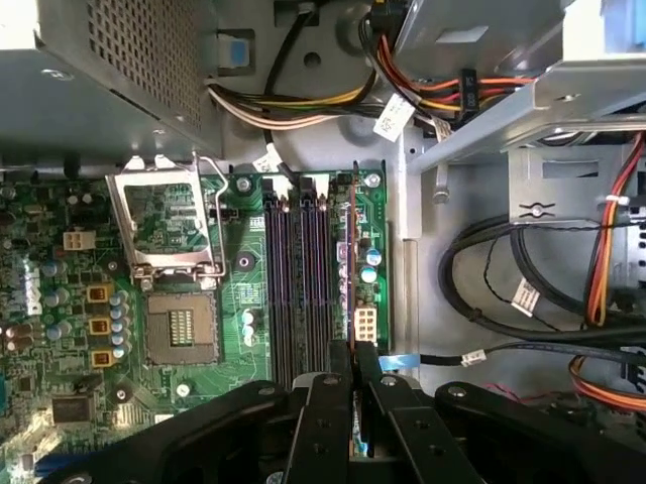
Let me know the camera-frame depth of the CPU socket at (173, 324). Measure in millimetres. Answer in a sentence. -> As far as I can tell, the CPU socket at (173, 324) is 227 millimetres from the camera.
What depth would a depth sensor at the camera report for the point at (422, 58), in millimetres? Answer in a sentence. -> As far as I can tell, the point at (422, 58) is 184 millimetres from the camera.
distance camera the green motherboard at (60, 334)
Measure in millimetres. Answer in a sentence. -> From the lens, the green motherboard at (60, 334) is about 220 millimetres away.
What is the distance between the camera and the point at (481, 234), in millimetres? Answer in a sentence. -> The point at (481, 234) is at a depth of 228 millimetres.
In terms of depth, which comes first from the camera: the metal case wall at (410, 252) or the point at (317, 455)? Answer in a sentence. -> Between the metal case wall at (410, 252) and the point at (317, 455), the one closer to the camera is the point at (317, 455).
